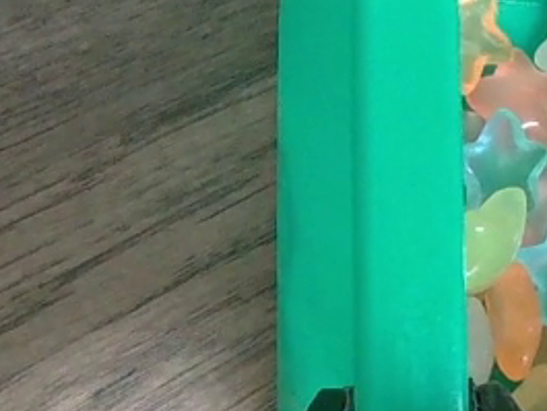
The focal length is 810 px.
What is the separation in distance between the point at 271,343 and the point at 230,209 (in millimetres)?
26

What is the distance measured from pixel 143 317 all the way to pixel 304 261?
0.04m

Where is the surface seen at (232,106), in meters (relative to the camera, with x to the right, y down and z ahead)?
(-0.007, -0.018, 0.152)

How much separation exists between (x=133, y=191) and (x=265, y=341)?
3.7cm

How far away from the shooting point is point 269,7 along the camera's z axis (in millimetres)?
152

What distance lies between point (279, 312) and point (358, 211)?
0.239 feet

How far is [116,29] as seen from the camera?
147 millimetres

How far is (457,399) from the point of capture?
80 millimetres

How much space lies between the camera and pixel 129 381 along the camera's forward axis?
150 millimetres

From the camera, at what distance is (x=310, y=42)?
0.406 ft

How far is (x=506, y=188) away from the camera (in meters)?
0.15

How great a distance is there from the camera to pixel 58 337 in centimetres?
14.7

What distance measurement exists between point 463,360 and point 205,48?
0.291 feet

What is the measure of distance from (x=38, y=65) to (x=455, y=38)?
0.293 ft

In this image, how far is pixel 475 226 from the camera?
14.8cm

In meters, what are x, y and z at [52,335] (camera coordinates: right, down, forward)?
(-0.037, 0.022, 0.147)

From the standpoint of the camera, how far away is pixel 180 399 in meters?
0.15

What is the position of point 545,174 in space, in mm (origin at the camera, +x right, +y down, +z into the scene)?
(54, -6, 156)
